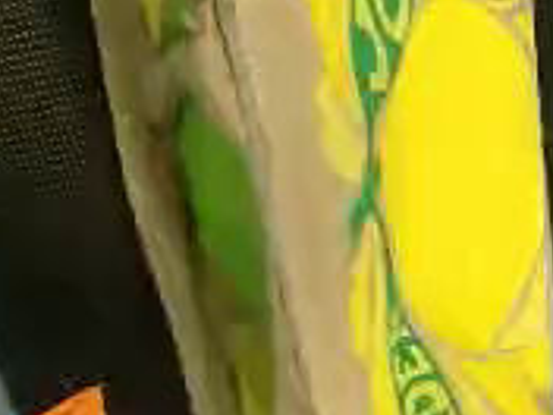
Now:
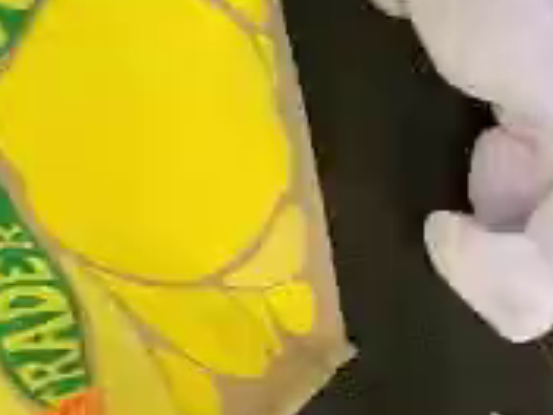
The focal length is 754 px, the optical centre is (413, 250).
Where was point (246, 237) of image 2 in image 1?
[516, 292]
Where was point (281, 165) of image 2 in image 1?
[538, 207]
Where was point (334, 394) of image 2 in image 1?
out of view
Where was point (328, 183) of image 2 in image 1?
out of view
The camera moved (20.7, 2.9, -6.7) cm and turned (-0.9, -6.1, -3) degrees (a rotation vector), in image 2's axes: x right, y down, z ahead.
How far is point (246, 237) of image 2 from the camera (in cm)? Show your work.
Match in image 1: (516, 292)
Lens distortion: small
With the camera's turn undone = (516, 292) rotated by (0.9, 6.1, 3) degrees = (597, 288)
Parallax in x = 597 - 246 = 351 px
Pixels from centre = 597 - 413 = 184 px
Depth = (focal length * move right - pixels from centre * move ahead) / parallax = (754 * 20.7 - 184 * (-6.7)) / 351 = (15607.8 - (-1232.8)) / 351 = 16840.6 / 351 = 48.0 cm
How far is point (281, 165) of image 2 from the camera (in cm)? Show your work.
Match in image 1: (538, 207)
Lens distortion: small
With the camera's turn undone = (538, 207) rotated by (0.9, 6.1, 3) degrees = (625, 203)
Parallax in x = 625 - 281 = 344 px
Pixels from centre = 625 - 413 = 212 px
Depth = (focal length * move right - pixels from centre * move ahead) / parallax = (754 * 20.7 - 212 * (-6.7)) / 344 = (15607.8 - (-1420.4)) / 344 = 17028.2 / 344 = 49.5 cm
